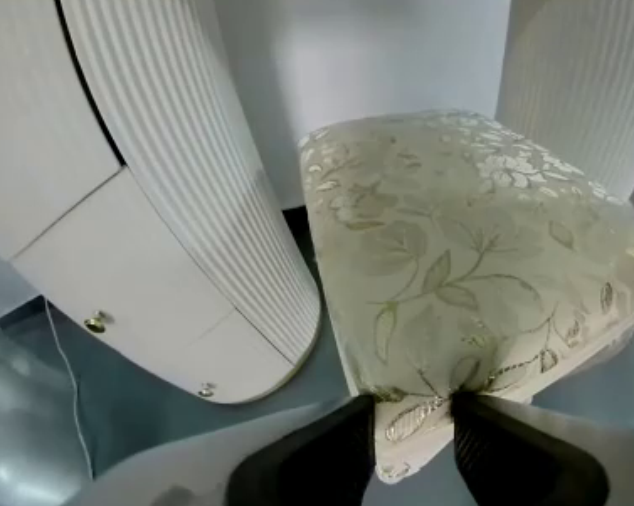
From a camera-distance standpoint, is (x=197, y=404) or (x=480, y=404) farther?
(x=197, y=404)

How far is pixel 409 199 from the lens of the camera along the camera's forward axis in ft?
0.436

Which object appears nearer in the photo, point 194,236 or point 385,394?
point 385,394

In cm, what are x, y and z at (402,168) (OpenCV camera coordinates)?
(5.1, -5.4, 15.0)

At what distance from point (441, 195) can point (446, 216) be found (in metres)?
0.016

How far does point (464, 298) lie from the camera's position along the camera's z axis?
0.301 ft

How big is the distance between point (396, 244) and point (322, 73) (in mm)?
584

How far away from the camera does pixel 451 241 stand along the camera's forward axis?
10.9 cm

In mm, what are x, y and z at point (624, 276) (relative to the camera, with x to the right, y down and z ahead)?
(153, 9, 67)

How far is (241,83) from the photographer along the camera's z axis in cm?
46.7

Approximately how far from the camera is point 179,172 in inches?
10.30

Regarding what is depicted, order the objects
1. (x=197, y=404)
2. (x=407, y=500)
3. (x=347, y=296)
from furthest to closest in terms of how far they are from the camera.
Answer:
1. (x=197, y=404)
2. (x=407, y=500)
3. (x=347, y=296)

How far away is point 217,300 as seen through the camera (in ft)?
1.067

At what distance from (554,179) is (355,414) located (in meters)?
0.178

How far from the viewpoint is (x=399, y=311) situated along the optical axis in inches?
3.92

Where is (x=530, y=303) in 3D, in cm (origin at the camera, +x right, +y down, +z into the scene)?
(8.9, 2.1, 8.0)

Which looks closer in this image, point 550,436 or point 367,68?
point 550,436

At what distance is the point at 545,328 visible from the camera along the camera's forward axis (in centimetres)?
7.3

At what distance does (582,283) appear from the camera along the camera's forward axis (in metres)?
0.075

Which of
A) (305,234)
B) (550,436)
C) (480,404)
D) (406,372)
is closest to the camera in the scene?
(550,436)

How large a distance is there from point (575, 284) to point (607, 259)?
0.032 metres

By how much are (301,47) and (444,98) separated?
36.3 centimetres

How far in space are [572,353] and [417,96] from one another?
66.6 cm
